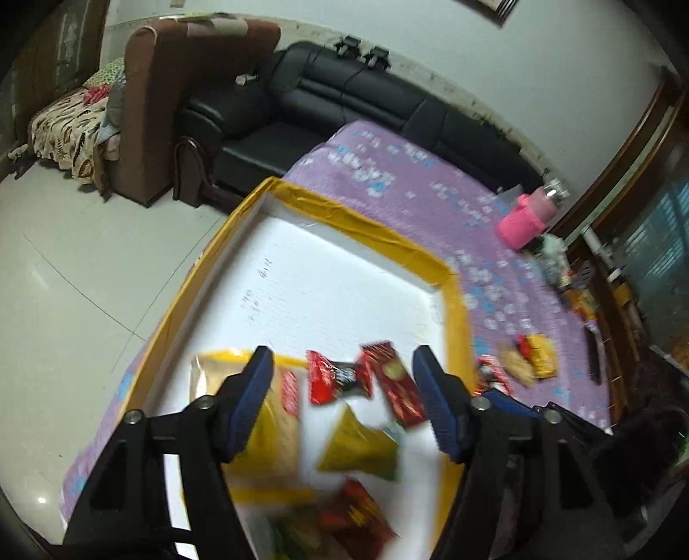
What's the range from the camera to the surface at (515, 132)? Somewhere near 46.6 inches.
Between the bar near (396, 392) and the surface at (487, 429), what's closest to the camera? Pretty sure it's the surface at (487, 429).
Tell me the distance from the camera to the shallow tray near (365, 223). It's roughly 9.9 inches from the lens.
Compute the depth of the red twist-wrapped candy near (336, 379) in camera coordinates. 7.0 inches from the camera.
